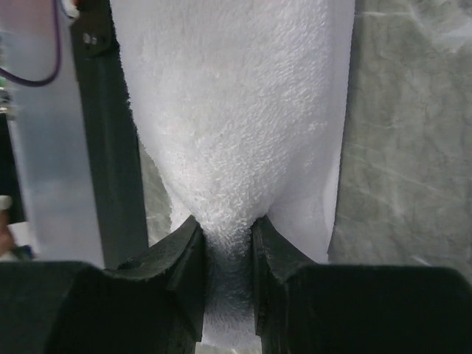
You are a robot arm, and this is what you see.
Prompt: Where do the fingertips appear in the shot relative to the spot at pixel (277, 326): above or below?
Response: above

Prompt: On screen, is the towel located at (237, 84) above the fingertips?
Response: yes

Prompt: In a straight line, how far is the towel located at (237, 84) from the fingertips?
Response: 70 mm

